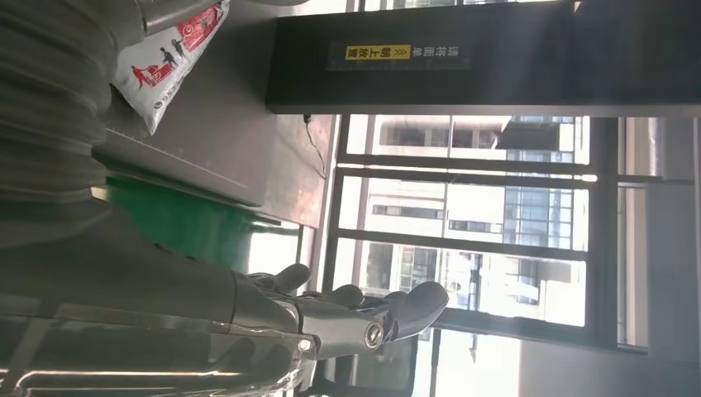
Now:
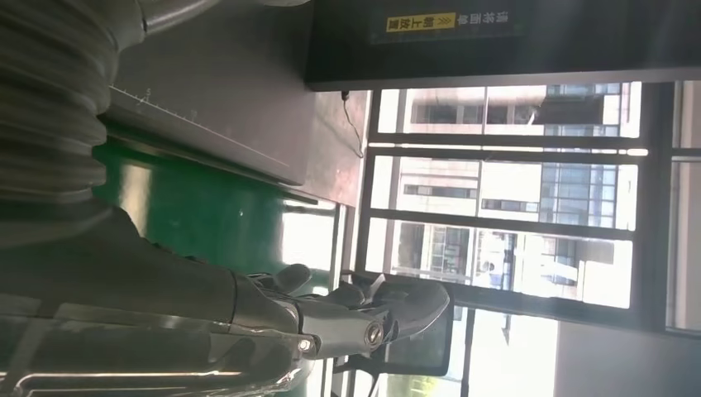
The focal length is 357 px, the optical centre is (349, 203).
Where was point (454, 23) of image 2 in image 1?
[409, 54]
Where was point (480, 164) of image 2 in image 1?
[446, 186]
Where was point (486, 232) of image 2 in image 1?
[453, 253]
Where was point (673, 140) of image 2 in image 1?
[618, 167]
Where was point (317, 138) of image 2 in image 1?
[278, 159]
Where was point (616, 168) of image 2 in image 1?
[572, 192]
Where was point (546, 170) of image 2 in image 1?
[509, 193]
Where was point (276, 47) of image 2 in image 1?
[236, 70]
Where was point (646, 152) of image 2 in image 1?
[596, 178]
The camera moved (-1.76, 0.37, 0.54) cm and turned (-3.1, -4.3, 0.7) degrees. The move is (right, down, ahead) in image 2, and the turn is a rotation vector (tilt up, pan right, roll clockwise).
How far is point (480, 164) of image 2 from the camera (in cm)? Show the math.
Match in image 1: (446, 186)
Lens distortion: small
With the camera's turn undone = (446, 186) rotated by (3.1, 4.3, -0.7) degrees = (476, 165)
Shift in x = 476 - 480 = -4 px, too small to triangulate
Estimated depth ≈ 159.4 cm
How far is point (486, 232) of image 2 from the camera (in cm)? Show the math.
Match in image 1: (453, 253)
Lens distortion: small
With the camera's turn undone = (453, 253) rotated by (3.1, 4.3, -0.7) degrees = (483, 233)
Shift in x = 483 - 486 = -3 px, too small to triangulate
Estimated depth ≈ 156.5 cm
